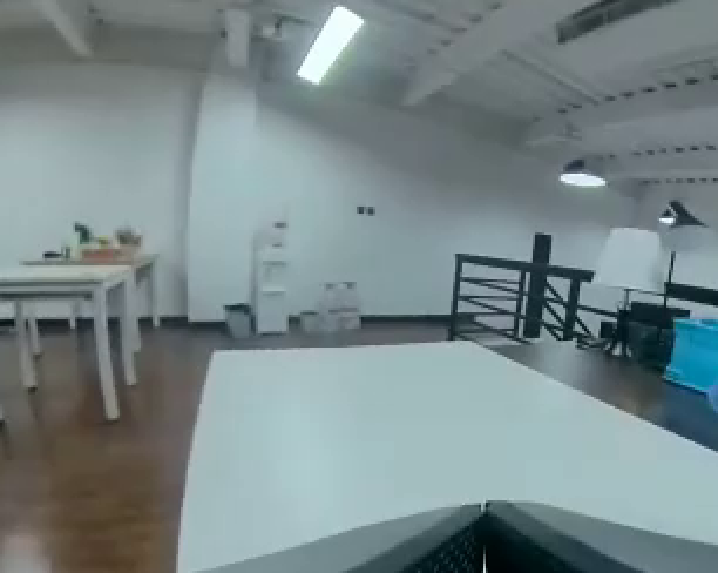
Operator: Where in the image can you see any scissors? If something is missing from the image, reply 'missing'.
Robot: missing
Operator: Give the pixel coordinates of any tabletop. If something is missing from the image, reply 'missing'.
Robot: 355,437
